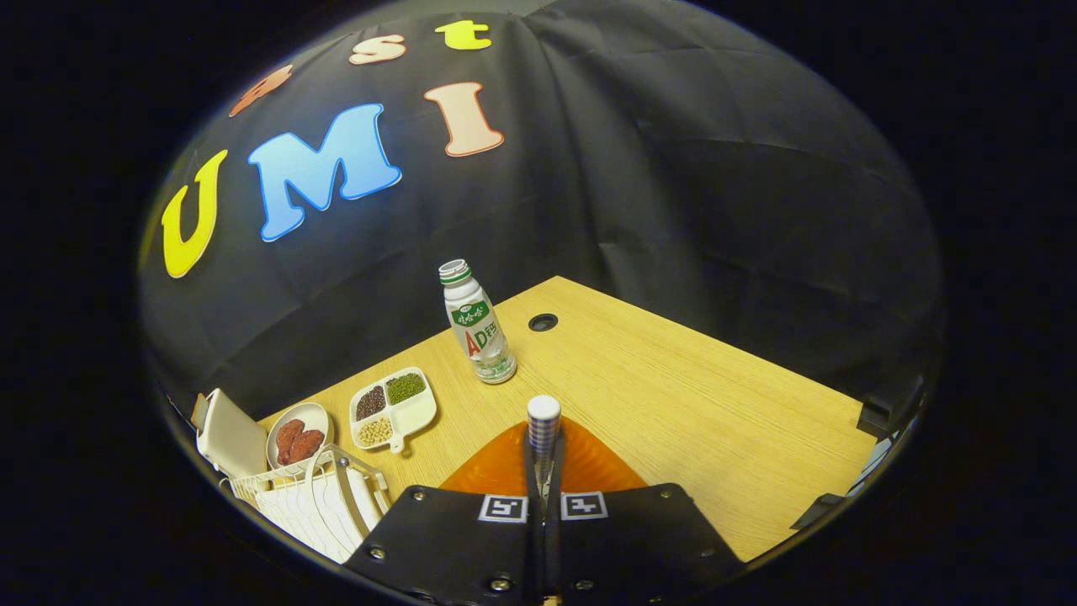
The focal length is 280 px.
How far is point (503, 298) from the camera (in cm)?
77.1
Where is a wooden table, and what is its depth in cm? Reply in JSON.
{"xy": [690, 404], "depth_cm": 27.3}
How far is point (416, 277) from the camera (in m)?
0.613
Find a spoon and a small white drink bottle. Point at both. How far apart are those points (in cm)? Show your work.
Spoon: at (543, 427), depth: about 10.5 cm
Small white drink bottle: at (478, 324), depth: about 31.7 cm
Gap in the image plane: about 8.8 cm
Depth gap = 31.7 - 10.5 = 21.2 cm
Straight-line distance = sqrt(gap in the image plane^2 + depth gap^2) = sqrt(8.8^2 + 21.2^2) = 23.0 cm
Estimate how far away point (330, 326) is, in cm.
49.3
